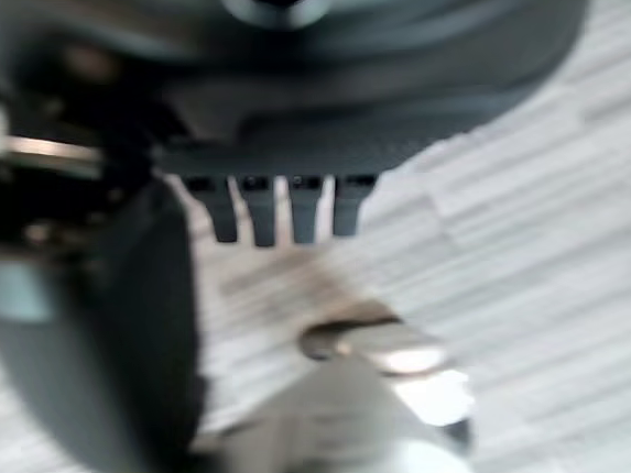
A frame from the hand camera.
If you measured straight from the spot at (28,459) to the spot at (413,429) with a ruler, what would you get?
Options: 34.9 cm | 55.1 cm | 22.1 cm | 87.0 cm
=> 87.0 cm
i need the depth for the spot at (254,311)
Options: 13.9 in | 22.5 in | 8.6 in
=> 22.5 in
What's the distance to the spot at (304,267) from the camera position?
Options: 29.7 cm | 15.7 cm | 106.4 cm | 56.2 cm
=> 56.2 cm
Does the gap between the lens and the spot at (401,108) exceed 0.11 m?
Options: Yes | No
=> No
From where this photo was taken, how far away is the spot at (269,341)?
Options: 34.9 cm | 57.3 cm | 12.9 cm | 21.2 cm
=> 57.3 cm
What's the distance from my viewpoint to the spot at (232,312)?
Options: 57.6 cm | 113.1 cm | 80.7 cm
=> 57.6 cm
